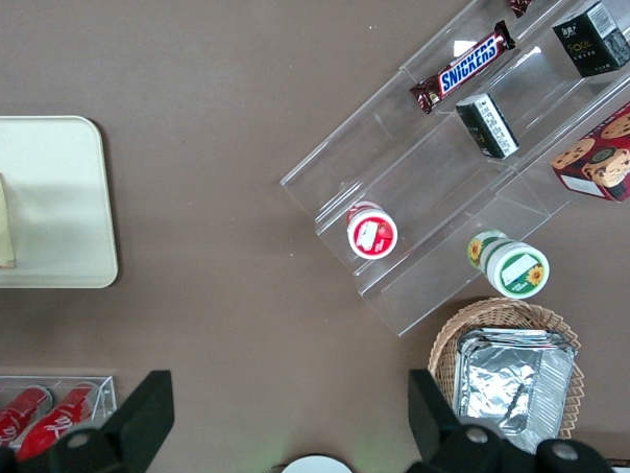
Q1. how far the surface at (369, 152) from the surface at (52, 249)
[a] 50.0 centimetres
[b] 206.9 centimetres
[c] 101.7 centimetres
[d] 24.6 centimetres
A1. a

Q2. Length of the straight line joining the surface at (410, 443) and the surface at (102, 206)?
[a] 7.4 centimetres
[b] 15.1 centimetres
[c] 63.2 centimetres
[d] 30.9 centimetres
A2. c

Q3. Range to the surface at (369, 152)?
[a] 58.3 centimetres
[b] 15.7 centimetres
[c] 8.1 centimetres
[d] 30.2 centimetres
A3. a

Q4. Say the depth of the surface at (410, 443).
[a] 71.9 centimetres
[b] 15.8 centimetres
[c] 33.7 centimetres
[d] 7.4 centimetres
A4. a

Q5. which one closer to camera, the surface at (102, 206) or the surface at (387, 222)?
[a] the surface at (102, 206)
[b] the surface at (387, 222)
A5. b

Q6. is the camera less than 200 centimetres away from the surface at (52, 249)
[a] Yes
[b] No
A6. a

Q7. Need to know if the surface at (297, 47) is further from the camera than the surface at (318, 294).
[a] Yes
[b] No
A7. b

